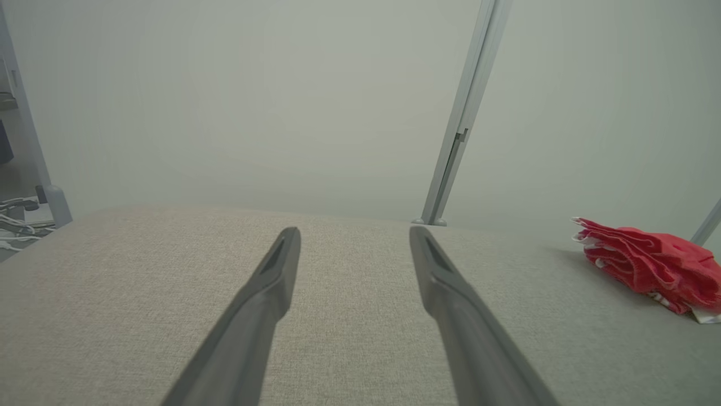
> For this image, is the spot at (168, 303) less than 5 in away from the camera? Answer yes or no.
No
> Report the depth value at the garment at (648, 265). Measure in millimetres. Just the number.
331
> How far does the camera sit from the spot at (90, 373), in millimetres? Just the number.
181
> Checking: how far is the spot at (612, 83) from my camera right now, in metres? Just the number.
0.686
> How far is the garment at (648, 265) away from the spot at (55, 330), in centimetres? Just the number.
61.6
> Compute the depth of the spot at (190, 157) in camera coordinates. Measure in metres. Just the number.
0.651
